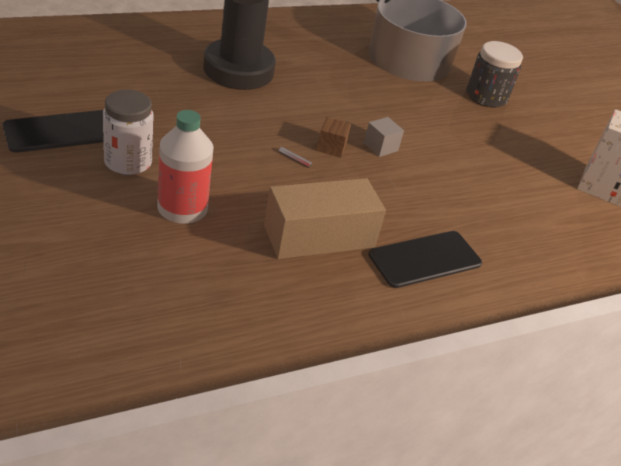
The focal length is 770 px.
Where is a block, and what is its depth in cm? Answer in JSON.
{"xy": [333, 137], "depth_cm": 120.3}
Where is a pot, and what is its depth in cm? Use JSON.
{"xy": [414, 47], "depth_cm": 139.9}
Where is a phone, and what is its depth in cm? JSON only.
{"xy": [424, 259], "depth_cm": 106.6}
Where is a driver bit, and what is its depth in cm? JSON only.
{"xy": [295, 157], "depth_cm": 119.5}
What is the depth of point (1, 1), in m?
2.856
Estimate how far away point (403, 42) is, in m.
1.400
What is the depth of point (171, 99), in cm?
126.9
